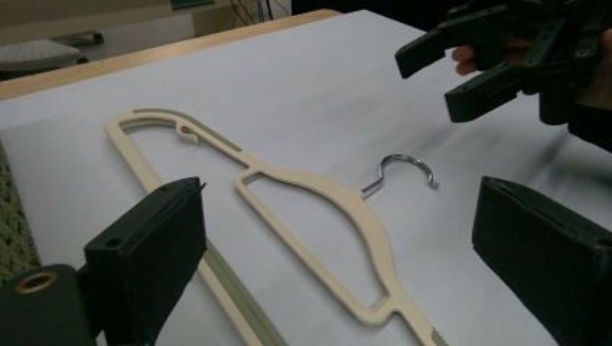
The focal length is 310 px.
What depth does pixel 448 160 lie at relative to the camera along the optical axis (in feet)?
1.01

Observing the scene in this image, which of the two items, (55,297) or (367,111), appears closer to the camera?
(55,297)

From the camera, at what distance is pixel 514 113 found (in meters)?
0.38

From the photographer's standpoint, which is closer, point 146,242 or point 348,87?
point 146,242

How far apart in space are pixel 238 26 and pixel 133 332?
1810 mm

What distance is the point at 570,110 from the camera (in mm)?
251

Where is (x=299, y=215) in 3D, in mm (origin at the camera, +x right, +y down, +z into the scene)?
(-5, 33, 245)

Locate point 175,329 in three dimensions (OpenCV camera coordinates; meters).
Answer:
(-0.075, 0.090, 0.178)

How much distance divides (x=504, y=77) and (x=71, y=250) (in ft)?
0.99

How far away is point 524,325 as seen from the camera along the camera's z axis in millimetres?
194

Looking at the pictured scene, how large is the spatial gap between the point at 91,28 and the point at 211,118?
125.3 centimetres

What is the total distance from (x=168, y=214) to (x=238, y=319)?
133 mm

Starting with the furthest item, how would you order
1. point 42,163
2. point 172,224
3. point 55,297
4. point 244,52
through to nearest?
point 244,52
point 42,163
point 172,224
point 55,297

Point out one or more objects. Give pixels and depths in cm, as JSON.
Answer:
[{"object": "hook", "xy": [417, 162], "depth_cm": 29.8}]

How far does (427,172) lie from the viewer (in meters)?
0.29

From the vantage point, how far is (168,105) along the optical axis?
34.3 cm

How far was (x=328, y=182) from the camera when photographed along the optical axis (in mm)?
268

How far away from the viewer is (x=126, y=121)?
0.30 m
